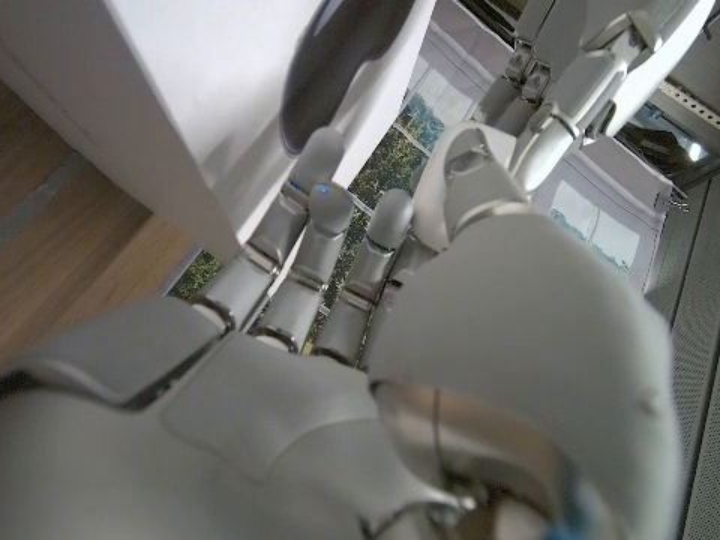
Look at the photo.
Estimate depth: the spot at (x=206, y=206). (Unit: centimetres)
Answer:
16.3
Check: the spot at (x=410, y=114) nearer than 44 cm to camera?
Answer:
no
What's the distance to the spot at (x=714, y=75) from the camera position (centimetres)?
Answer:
147.2
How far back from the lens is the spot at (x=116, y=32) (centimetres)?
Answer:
7.3
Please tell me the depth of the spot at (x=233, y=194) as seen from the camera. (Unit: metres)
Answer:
0.154
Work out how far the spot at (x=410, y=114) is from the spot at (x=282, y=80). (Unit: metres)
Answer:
0.653
